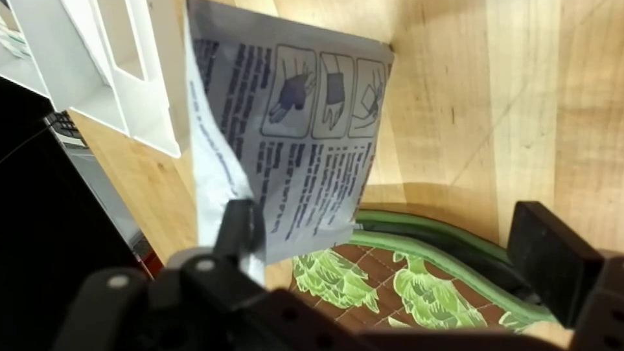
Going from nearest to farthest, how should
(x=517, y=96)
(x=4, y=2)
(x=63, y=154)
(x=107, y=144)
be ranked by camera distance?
(x=517, y=96) → (x=4, y=2) → (x=107, y=144) → (x=63, y=154)

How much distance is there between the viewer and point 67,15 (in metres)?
0.312

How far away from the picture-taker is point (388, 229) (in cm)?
29.4

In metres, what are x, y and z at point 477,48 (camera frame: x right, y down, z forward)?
(0.072, -0.055, 0.209)

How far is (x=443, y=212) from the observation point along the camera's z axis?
0.280 meters

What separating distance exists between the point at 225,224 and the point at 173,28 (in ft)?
0.538

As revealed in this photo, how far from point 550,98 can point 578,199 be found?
0.056 m

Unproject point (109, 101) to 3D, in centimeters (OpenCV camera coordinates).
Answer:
(-15.0, -5.5, 34.7)

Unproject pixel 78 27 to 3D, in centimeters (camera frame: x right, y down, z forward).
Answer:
(-15.9, -10.1, 31.7)

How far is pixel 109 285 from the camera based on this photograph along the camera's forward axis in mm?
101

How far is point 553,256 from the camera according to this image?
5.44 inches

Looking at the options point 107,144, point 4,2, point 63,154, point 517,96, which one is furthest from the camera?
point 63,154

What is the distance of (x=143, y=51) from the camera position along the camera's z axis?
0.259 m

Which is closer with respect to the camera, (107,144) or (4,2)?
(4,2)

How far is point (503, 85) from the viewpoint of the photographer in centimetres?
21.3

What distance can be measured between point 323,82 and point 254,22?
0.124 ft

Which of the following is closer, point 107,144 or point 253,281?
point 253,281

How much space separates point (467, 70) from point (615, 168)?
0.248ft

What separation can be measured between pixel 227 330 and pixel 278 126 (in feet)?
0.264

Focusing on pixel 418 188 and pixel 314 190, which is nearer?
pixel 314 190

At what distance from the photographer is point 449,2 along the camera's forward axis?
0.663ft

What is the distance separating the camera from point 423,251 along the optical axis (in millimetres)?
270

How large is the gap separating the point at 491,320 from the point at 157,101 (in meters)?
0.247
